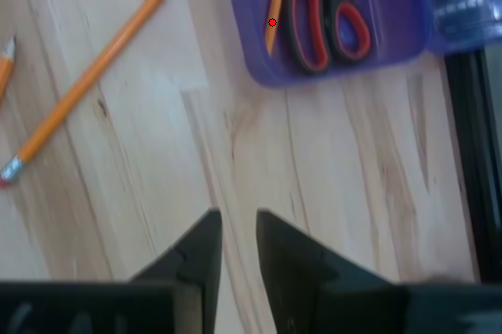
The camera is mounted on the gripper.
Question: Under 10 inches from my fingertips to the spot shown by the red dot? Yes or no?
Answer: Yes

